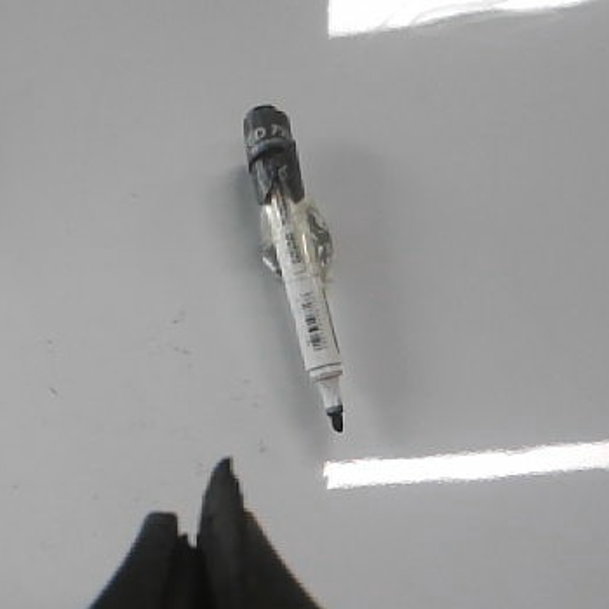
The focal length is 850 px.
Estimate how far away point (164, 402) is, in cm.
35.9
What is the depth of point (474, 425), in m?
0.35
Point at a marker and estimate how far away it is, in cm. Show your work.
Location: (296, 234)
Endpoints: (273, 107), (326, 412)
Apparent size = √((326 − 273)² + (412 − 107)²) = 310 px
True size ≈ 12.6 cm
Distance = focal length × true size ÷ apparent size = 850 × 12.6 ÷ 310 = 34.5 cm
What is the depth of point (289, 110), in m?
0.38
